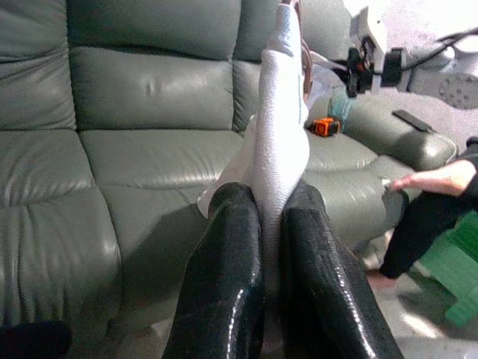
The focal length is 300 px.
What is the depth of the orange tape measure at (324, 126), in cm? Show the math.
True span ≈ 9.1 cm
Edge pixels: (324, 117), (324, 137)
Span in the image = 137 - 117 = 20 px
Distance from the camera = focal length × true span / span in the image = 300 × 9.1 / 20 = 136.5 cm
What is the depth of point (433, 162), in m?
1.141
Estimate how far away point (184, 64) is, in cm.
97.8
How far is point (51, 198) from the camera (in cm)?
58.6
